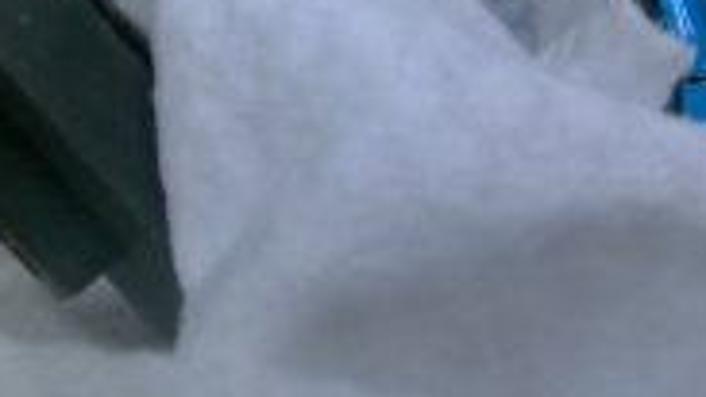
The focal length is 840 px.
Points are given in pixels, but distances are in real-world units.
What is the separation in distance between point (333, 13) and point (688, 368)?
0.104 ft

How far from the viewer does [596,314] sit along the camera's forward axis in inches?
1.95

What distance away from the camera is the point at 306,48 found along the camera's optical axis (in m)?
0.056

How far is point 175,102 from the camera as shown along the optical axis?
0.183ft

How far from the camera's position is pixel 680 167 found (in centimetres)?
4.9

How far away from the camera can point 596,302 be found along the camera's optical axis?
0.049 meters

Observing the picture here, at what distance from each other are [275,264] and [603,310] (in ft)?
0.066

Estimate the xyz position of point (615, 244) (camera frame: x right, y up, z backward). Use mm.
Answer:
(16, -3, -49)

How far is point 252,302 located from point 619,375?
0.075ft

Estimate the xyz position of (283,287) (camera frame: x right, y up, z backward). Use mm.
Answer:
(-4, -5, -52)

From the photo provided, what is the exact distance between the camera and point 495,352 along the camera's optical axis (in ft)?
0.166

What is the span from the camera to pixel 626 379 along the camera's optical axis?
49 millimetres

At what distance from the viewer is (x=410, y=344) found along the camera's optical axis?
0.051m

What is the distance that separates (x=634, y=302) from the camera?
4.9 centimetres

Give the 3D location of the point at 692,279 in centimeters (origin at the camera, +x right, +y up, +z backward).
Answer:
(2.0, -0.5, -4.8)

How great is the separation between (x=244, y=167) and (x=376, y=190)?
10mm
